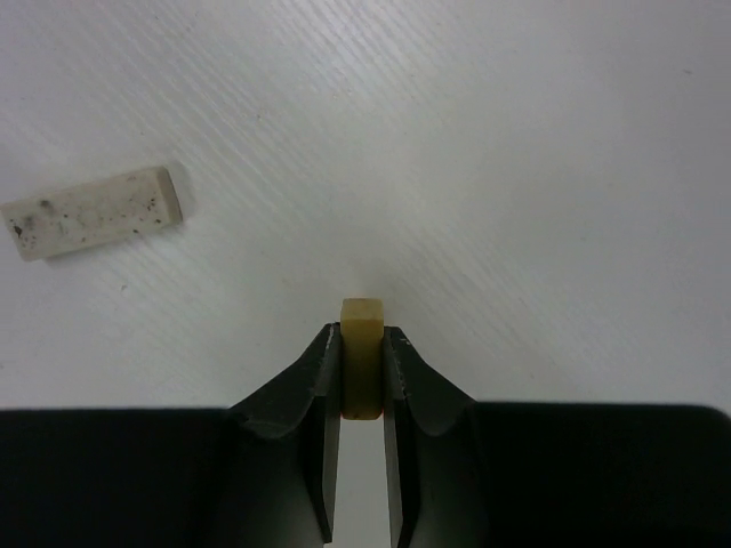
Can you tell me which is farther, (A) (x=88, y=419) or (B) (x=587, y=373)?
(B) (x=587, y=373)

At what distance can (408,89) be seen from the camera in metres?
0.151

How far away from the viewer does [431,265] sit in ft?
0.548

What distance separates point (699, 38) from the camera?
149 millimetres

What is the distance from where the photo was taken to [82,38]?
14.3 cm

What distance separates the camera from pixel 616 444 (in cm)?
3.2

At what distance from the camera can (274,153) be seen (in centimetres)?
15.5

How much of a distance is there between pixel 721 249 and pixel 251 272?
177 mm

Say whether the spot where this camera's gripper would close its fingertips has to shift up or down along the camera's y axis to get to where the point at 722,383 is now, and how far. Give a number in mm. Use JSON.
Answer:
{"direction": "down", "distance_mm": 25}

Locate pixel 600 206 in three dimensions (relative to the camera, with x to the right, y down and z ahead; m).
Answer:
(0.087, -0.024, 0.163)

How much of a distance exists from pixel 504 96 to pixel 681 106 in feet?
0.207

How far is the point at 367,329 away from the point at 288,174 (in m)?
0.064

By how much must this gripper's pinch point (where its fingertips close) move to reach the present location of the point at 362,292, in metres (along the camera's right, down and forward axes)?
(0.000, -0.013, 0.020)

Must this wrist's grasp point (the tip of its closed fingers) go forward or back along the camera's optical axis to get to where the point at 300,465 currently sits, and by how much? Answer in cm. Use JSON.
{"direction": "back", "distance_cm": 9.0}

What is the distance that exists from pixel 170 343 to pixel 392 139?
0.368ft

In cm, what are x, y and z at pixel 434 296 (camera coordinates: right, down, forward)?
(2.8, 0.9, 17.0)

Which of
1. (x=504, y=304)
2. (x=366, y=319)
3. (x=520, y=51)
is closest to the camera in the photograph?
(x=366, y=319)

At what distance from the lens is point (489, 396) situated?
18.2 cm

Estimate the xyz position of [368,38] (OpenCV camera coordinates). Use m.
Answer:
(0.002, -0.077, 0.146)

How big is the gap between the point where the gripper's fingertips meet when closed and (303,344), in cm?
3.4

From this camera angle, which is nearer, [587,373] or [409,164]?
[409,164]

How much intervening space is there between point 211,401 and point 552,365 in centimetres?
13.7

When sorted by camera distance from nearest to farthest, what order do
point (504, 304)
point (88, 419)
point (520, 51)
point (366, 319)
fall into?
point (88, 419) < point (366, 319) < point (520, 51) < point (504, 304)

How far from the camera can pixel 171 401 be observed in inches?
7.03

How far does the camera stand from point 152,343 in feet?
0.563

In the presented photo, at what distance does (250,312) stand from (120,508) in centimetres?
14.2
